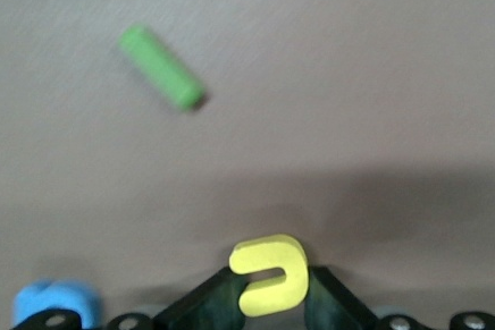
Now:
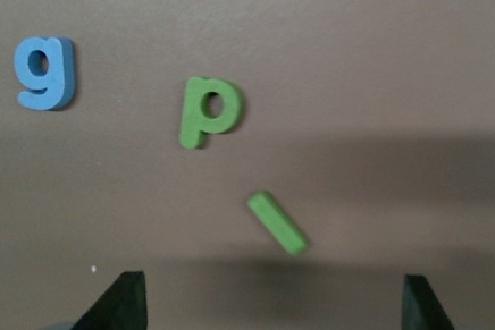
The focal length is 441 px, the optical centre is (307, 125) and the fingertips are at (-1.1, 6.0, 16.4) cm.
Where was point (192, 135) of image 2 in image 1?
out of view
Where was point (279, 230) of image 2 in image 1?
[161, 72]
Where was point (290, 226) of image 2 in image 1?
[176, 68]
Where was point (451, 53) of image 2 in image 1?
out of view
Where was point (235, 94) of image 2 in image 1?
out of view
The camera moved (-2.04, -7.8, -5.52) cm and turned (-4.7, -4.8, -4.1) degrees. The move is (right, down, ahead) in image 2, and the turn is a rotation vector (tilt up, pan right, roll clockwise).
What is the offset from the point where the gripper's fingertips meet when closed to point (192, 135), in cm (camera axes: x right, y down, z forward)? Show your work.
In image 1: out of view, so can't triangulate
Depth by eye ≈ 19.5 cm
Right of the camera = (x - centre x) · depth / focal length = (192 - 307) · 19.5 / 441 = -5.1 cm
Down from the camera = (y - centre y) · depth / focal length = (135 - 125) · 19.5 / 441 = 0.4 cm
From the fingertips = (right, down, depth) - fingertips = (-5.1, 0.4, 19.5) - (-1.1, 6.0, 16.4) = (-4.0, -5.6, 3.1) cm
Between the fingers? no
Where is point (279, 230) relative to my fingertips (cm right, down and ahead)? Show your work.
In image 1: (161, 72)
Lens distortion: small
With the camera's turn undone = (161, 72) rotated by (4.7, 4.8, 4.1) degrees = (205, 28)
Shift in y = 28 - 230 = -202 px
Pixels from centre = 28 - 125 = -97 px
Depth = (focal length · move down - pixels from centre · move ahead) / shift = (441 · (-7.8) - (-97) · (-5.52)) / (-202) = (-3439.8 - 535.44) / (-202) = -3975.24 / (-202) = 19.7 cm
Right of the camera = (x - centre x) · depth / focal length = (279 - 307) · 19.7 / 441 = -1.3 cm
Down from the camera = (y - centre y) · depth / focal length = (230 - 125) · 19.7 / 441 = 4.7 cm
From the fingertips = (right, down, depth) - fingertips = (-1.3, 4.7, 19.7) - (-1.1, 6.0, 16.4) = (-0.2, -1.3, 3.3) cm
Between the fingers? no
